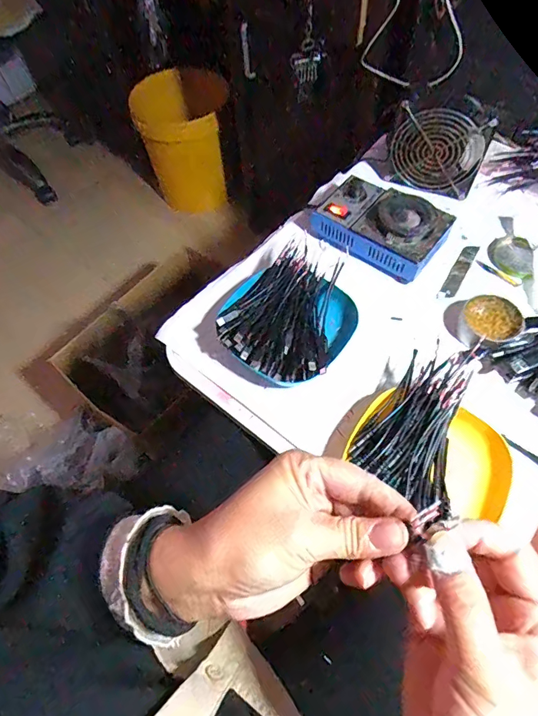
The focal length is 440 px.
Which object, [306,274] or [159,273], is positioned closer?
[306,274]

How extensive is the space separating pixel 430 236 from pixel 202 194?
1120mm

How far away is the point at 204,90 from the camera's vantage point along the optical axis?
1.097m

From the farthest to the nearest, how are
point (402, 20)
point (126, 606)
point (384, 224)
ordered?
point (402, 20) > point (384, 224) > point (126, 606)

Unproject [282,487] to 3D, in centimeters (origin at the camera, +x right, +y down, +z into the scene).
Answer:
(0.7, 7.1, 24.1)

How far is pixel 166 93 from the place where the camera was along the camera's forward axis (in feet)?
3.603

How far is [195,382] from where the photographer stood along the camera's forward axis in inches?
18.87

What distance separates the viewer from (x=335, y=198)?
1.856 ft

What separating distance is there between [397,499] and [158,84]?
116.2cm

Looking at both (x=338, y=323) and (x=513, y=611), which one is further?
(x=338, y=323)

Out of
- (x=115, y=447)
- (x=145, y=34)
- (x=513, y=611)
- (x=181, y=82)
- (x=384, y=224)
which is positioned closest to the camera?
(x=513, y=611)

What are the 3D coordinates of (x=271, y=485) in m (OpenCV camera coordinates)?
(0.001, 0.071, 0.244)

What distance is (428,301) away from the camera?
52.7cm

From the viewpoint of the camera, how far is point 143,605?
24.4cm

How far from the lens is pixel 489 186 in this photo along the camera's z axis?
60.4 centimetres

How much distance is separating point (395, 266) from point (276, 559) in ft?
1.308

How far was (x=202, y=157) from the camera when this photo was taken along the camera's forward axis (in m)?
1.316

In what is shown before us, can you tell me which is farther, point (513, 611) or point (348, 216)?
point (348, 216)

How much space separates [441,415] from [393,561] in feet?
0.712

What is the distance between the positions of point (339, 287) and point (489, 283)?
18.8 cm

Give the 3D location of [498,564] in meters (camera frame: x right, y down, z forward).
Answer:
(0.114, 0.103, 0.220)

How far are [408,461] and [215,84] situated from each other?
1070 millimetres

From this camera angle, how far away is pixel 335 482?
9.60 inches
